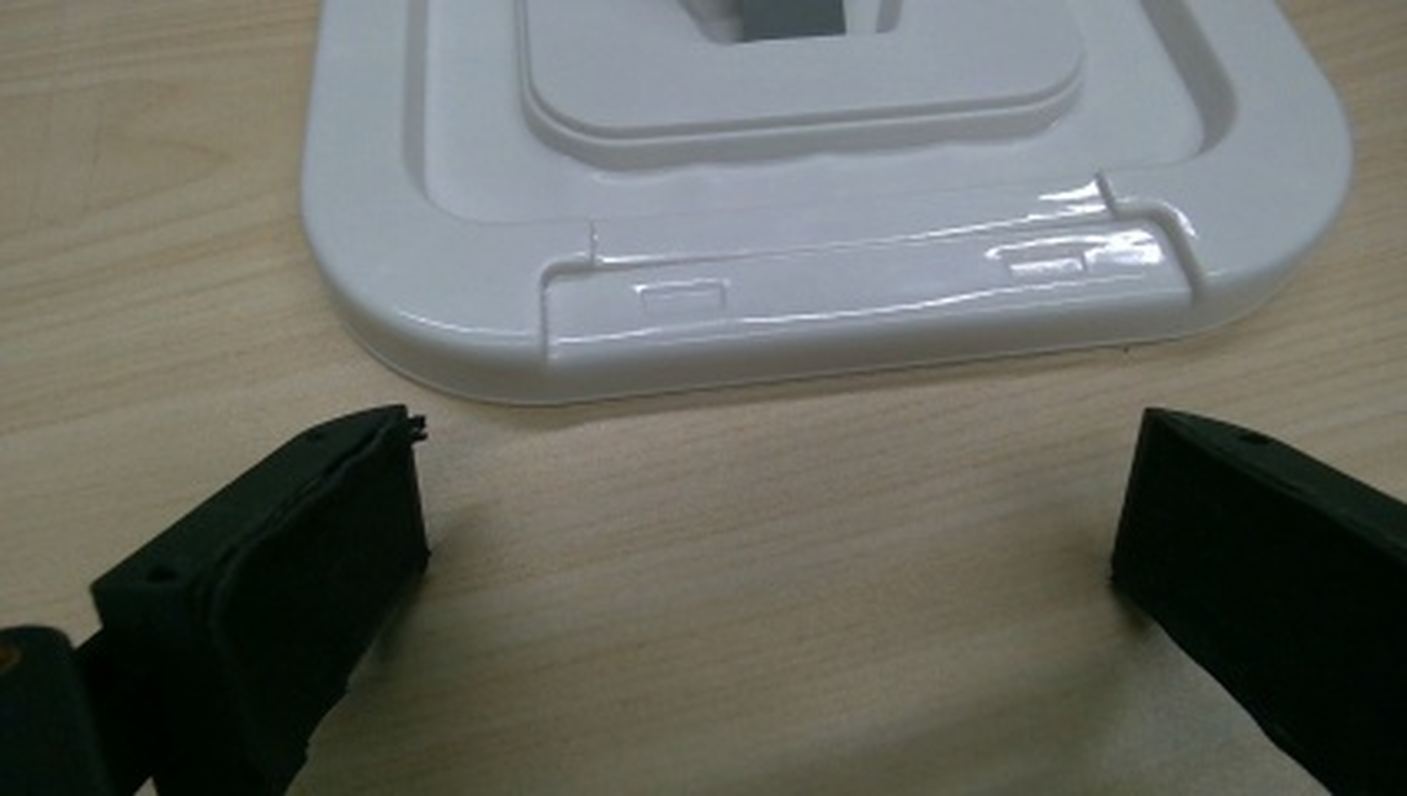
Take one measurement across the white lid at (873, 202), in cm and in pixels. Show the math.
Actual size ≈ 15.8 cm
Edge pixels: (303, 202), (1342, 202)
Size in pixels = 1342 − 303 = 1039 px
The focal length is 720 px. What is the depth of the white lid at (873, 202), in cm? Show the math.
Distance = focal length × actual size / size in pixels = 720 × 15.8 / 1039 = 10.9 cm
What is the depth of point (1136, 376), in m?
0.109
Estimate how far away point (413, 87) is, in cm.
12.3
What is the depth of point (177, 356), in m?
0.112
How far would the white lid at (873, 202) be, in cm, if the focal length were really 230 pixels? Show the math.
Distance = focal length × actual size / size in pixels = 230 × 15.8 / 1039 = 3.5 cm
